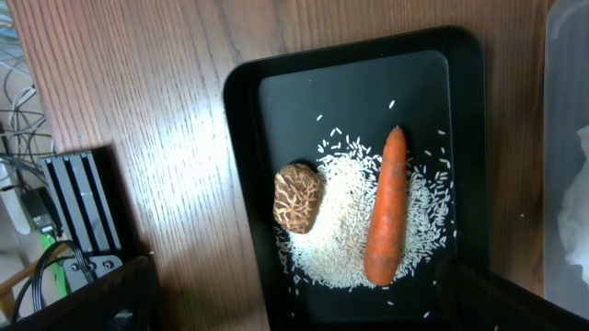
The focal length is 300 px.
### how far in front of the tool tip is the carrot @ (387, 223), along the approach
0.132 m

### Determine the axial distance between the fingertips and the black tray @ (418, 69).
0.178 m

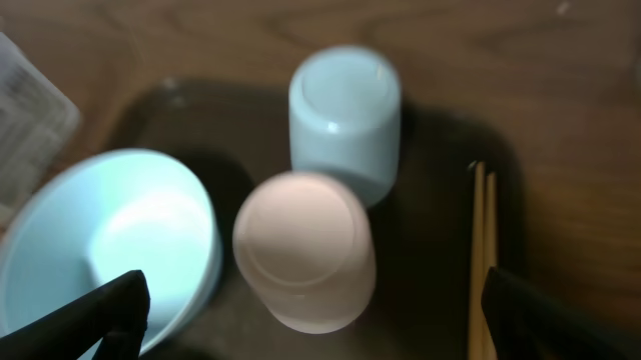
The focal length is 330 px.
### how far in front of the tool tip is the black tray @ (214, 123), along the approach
0.186 m

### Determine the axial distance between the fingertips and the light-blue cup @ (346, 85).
0.097 m

